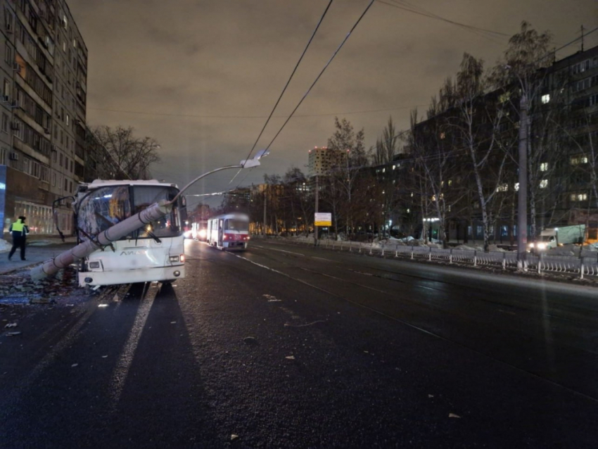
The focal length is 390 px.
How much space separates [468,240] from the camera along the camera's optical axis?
6209 cm

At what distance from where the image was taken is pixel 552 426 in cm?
335

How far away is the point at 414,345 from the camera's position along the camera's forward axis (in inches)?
222

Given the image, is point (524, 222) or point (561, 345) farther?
point (524, 222)

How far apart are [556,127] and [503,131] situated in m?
3.37

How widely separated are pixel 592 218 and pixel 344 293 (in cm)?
1365

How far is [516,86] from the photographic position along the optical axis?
26.3m

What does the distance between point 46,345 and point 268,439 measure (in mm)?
4218

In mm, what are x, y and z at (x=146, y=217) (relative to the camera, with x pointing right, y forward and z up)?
(-3454, 8883, 152)

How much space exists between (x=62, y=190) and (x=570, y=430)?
50.8 m

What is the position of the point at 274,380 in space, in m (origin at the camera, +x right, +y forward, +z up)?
(-0.27, 4.29, -1.71)

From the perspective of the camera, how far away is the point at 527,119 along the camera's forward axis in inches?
701

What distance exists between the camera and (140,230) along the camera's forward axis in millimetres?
9461

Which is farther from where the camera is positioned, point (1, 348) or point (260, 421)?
point (1, 348)

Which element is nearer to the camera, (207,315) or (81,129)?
(207,315)

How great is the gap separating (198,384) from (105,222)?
22.2 feet

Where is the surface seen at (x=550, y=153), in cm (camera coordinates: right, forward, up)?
(1880, 2928, 529)

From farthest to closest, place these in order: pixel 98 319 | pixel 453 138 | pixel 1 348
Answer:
pixel 453 138, pixel 98 319, pixel 1 348

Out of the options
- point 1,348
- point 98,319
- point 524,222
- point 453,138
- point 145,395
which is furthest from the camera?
point 453,138

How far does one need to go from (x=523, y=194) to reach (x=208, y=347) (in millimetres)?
16426

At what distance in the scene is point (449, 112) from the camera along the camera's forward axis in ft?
104

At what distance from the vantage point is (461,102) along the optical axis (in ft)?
94.5

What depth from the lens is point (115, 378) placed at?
14.2 ft
